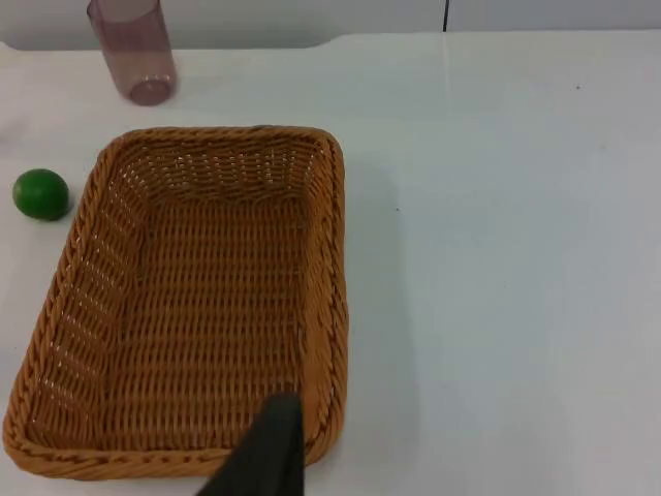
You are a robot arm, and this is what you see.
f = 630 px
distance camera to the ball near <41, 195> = 53.1 cm
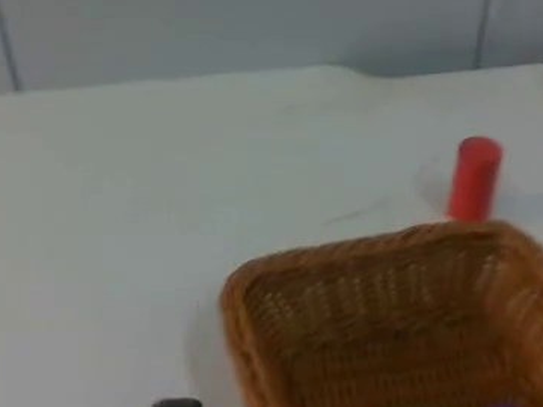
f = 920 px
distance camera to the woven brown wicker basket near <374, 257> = 56.7 cm
